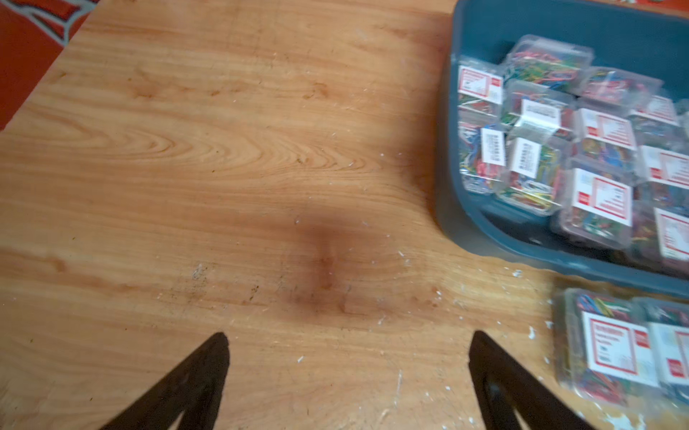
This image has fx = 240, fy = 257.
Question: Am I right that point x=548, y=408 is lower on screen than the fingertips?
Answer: yes

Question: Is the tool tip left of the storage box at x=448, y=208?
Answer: yes

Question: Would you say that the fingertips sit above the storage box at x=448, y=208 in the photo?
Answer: no

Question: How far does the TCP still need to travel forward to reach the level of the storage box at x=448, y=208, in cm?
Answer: 9.6

